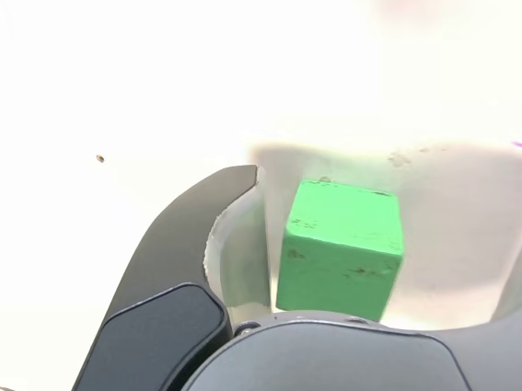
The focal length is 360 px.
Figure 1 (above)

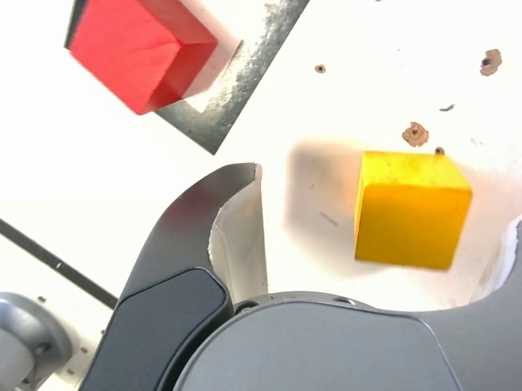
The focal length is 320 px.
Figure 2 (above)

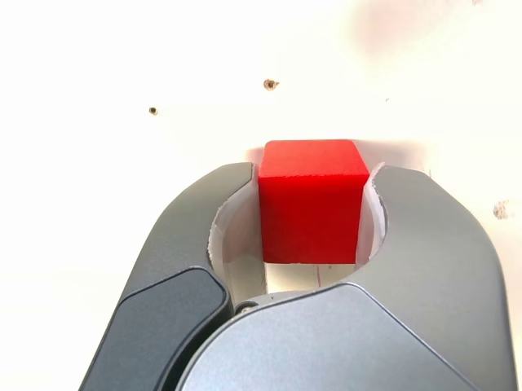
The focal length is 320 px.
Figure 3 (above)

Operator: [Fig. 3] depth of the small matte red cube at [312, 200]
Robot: 0.112 m
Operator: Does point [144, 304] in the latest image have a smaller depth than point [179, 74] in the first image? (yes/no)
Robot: yes
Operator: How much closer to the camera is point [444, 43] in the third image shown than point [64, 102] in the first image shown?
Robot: 0.043 m
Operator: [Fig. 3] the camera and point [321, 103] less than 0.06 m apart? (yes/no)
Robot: no
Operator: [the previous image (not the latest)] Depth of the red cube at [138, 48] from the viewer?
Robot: 0.129 m
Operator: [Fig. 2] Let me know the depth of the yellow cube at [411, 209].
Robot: 0.128 m
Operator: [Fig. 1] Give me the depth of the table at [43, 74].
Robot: 0.162 m
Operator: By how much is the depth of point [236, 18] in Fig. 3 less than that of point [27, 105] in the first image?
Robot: 0.045 m
